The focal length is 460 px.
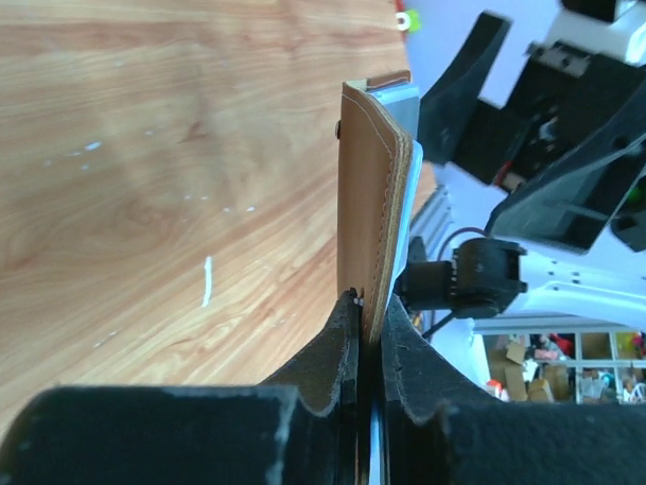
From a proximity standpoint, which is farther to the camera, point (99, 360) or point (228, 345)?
point (228, 345)

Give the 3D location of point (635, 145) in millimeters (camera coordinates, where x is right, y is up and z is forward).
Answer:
(162, 50, 220)

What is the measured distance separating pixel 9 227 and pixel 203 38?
18.7 cm

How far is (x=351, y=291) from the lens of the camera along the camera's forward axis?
0.448ft

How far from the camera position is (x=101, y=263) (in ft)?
0.833

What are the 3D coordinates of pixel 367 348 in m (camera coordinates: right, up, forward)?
(0.010, -0.024, 0.103)

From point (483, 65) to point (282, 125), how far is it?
7.24 inches

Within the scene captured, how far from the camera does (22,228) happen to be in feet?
0.737

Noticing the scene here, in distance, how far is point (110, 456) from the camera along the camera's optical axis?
0.033 m

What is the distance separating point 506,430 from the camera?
1.23 inches

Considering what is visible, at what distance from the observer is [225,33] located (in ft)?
1.167

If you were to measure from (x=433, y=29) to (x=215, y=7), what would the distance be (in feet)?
1.629

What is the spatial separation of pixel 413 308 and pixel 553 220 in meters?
0.354

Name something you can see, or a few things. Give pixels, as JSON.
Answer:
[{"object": "holder", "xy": [376, 200]}]

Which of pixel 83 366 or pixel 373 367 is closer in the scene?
pixel 373 367

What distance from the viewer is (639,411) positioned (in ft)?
0.101

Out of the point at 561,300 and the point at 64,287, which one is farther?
the point at 561,300

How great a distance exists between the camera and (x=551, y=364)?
4.622 meters
